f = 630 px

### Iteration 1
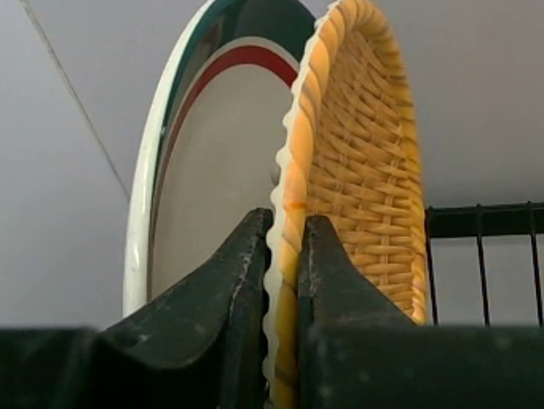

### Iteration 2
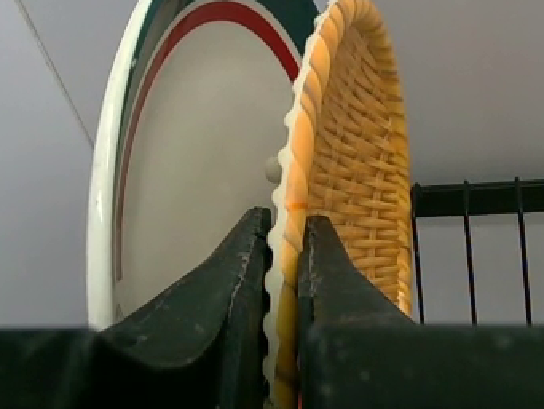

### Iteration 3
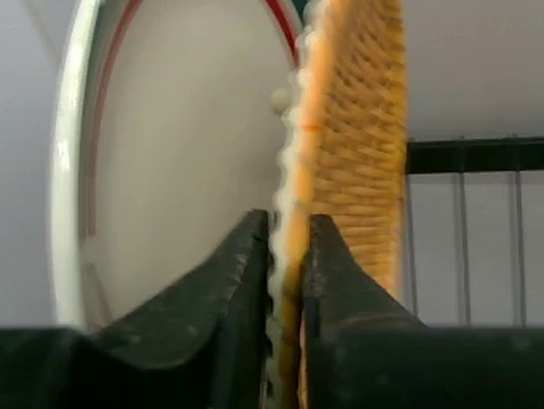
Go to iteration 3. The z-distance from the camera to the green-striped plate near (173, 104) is 6.9 inches.
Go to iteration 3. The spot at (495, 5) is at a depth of 9.4 inches.
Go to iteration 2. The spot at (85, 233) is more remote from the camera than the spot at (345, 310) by 9.2 inches.
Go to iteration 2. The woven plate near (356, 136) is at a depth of 7.6 inches.
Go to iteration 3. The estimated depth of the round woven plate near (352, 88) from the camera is 7.1 inches.
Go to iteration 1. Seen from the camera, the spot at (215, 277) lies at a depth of 4.1 inches.
